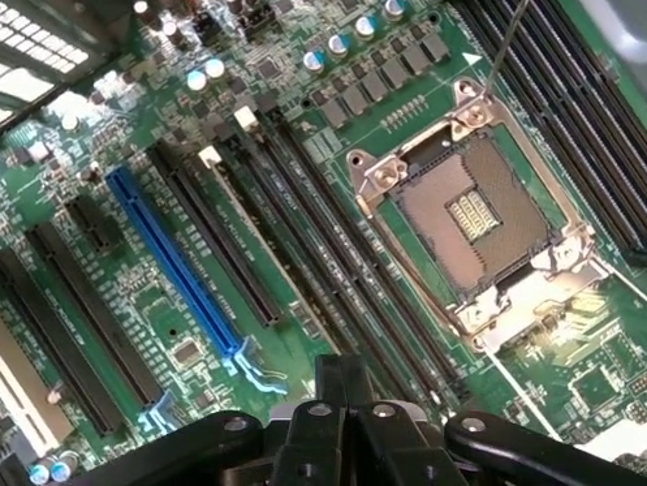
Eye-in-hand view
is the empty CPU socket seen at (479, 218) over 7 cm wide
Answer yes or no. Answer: No
